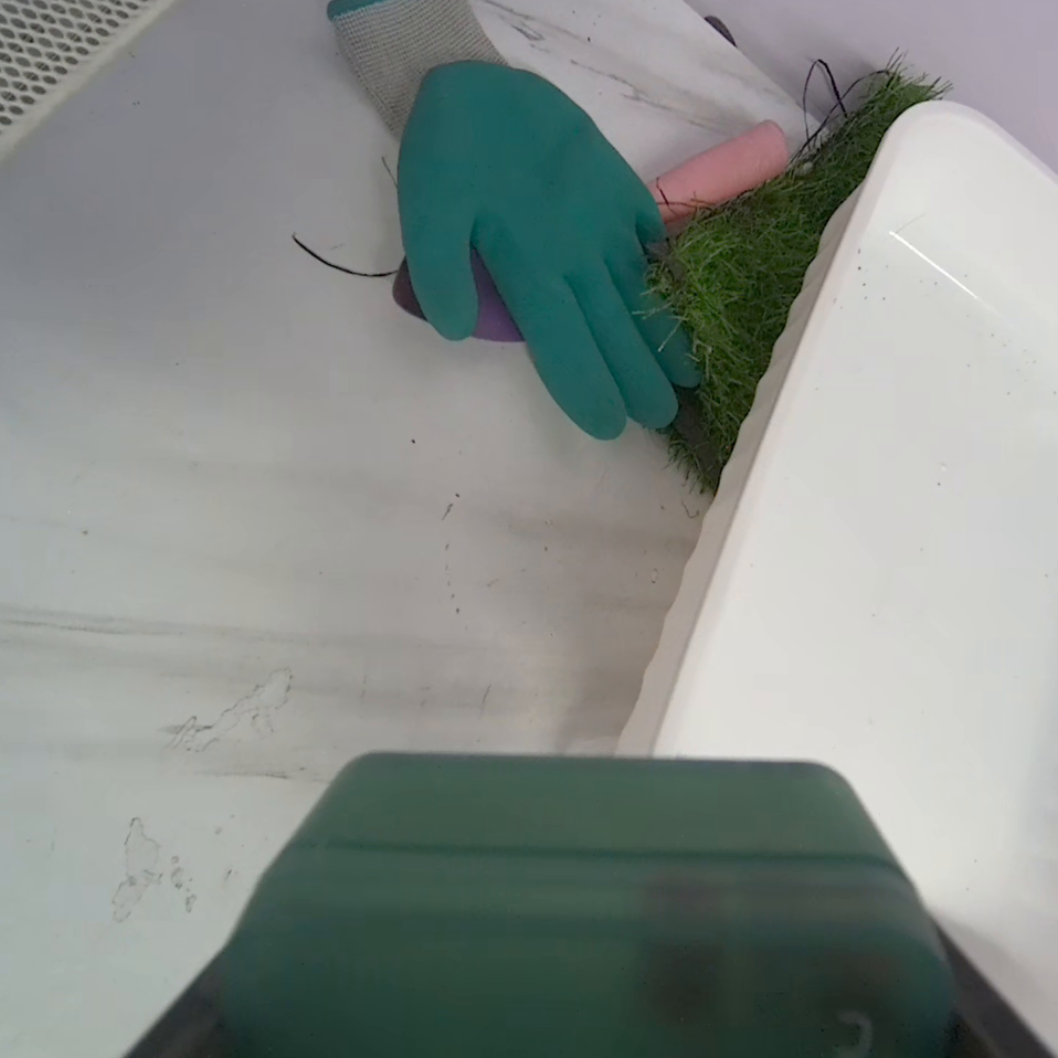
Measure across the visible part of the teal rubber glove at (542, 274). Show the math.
True size ~ 16.2 cm
Opposite edges: (490, 63), (579, 425)
Size in pixels = sqrt((579 - 490)**2 + (425 - 63)**2) = 373 px
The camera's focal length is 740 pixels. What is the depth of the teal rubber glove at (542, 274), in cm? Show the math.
Depth = focal length * true size / size in pixels = 740 * 16.2 / 373 = 32.1 cm
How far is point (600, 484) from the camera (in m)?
0.338
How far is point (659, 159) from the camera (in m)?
0.389
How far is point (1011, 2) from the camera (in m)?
0.378
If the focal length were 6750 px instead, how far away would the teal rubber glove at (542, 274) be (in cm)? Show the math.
Depth = focal length * true size / size in pixels = 6750 * 16.2 / 373 = 293.2 cm
